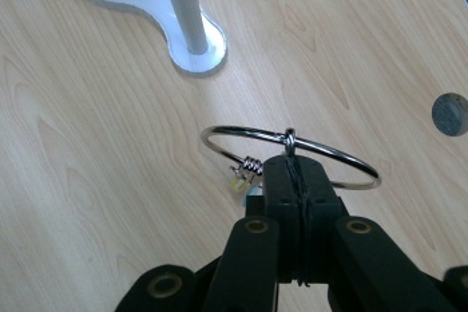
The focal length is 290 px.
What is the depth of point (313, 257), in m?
0.082
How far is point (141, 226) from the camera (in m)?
0.281
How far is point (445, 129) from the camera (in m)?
0.320
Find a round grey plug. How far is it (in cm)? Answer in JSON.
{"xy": [451, 114], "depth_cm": 32.2}
